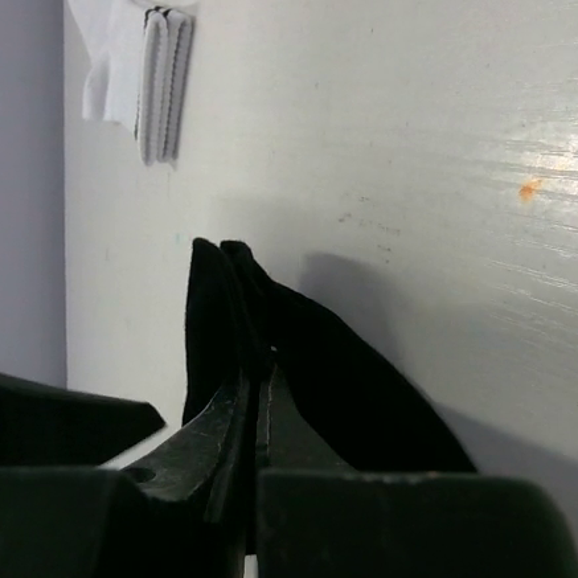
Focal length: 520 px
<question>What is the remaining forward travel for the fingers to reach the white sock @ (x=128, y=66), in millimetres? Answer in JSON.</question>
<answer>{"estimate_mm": 239}</answer>
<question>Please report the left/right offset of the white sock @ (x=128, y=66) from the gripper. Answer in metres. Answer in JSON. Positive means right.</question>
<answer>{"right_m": -0.088}</answer>
